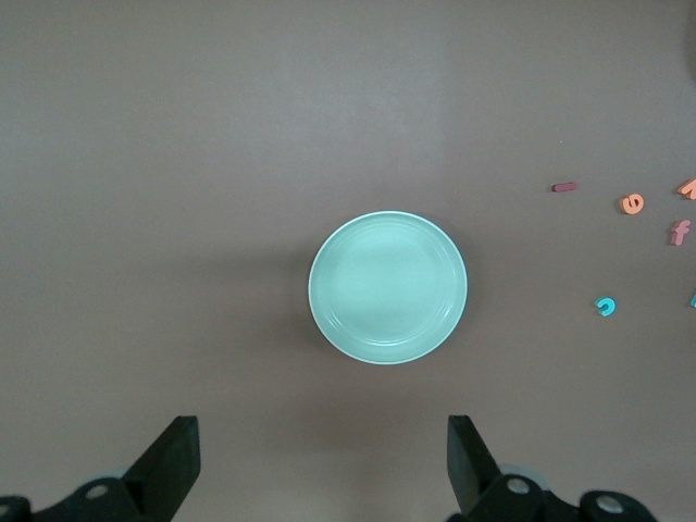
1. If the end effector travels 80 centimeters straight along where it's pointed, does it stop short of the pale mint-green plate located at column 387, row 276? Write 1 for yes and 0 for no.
0
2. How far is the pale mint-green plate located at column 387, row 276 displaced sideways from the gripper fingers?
2.2 inches to the right.
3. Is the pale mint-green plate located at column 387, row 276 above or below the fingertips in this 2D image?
Above.
